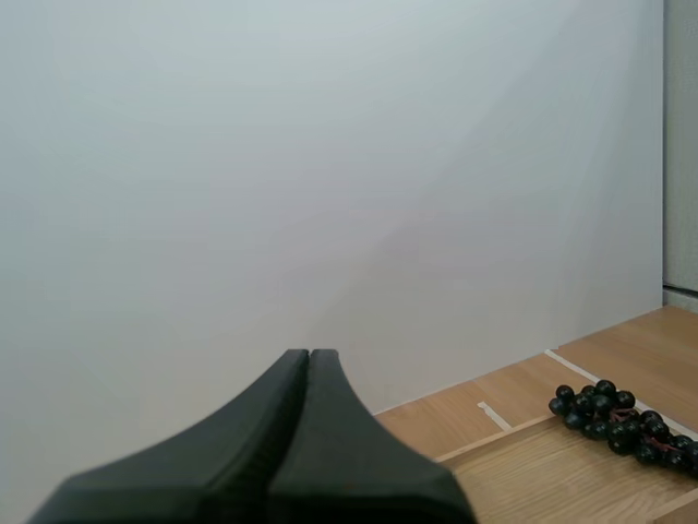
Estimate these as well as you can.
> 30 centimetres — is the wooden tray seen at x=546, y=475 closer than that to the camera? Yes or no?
no
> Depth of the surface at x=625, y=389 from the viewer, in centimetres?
About 57.3 centimetres from the camera.
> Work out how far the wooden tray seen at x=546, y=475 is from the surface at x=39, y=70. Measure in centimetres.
That's roughly 67.1 centimetres.
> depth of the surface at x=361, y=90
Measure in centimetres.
51.4 centimetres.
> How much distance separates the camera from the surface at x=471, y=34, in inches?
21.3 inches from the camera.
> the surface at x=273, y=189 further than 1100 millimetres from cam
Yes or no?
no
